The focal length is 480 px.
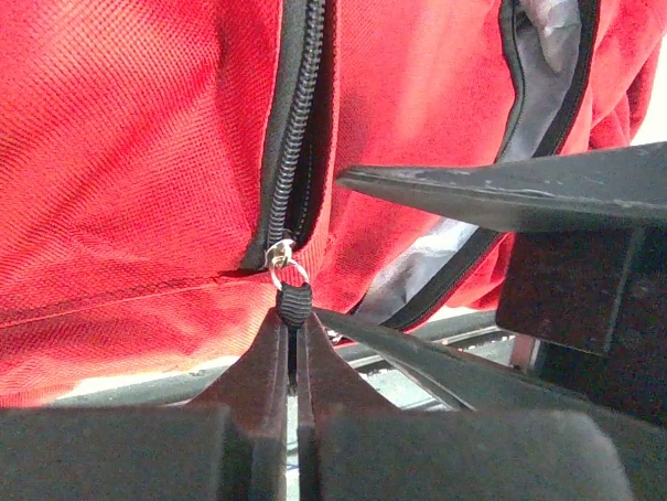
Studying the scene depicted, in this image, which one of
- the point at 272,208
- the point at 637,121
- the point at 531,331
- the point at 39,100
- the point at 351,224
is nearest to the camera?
the point at 39,100

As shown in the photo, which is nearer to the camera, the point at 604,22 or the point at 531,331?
the point at 531,331

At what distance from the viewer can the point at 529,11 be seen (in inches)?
10.59

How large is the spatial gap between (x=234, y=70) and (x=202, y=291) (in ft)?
0.243

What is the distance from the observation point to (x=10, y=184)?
11.5 centimetres

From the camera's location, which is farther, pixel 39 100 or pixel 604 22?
pixel 604 22

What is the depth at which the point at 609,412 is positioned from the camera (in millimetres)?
117

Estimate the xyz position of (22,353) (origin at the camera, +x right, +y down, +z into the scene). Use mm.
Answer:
(-93, 31, 134)

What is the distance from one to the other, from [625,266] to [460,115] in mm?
134

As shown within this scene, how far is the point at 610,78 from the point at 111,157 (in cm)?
34.3

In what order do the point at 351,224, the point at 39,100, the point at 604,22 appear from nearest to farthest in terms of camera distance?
1. the point at 39,100
2. the point at 351,224
3. the point at 604,22

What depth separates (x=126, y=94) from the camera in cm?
11.2

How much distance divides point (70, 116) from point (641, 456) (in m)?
0.157

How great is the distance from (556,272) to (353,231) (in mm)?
80

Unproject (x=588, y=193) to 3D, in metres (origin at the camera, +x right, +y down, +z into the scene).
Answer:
(0.065, -0.015, 0.126)

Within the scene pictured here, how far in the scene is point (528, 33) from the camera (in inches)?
11.00

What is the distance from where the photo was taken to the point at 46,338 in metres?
0.139

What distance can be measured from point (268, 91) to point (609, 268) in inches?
4.45

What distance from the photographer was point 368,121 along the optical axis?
8.04 inches

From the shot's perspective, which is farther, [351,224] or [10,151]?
[351,224]

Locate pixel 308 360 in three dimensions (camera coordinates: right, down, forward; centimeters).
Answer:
(-0.6, 2.4, 10.1)

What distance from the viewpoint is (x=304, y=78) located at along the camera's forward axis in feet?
0.375

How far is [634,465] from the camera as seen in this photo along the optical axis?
111 mm
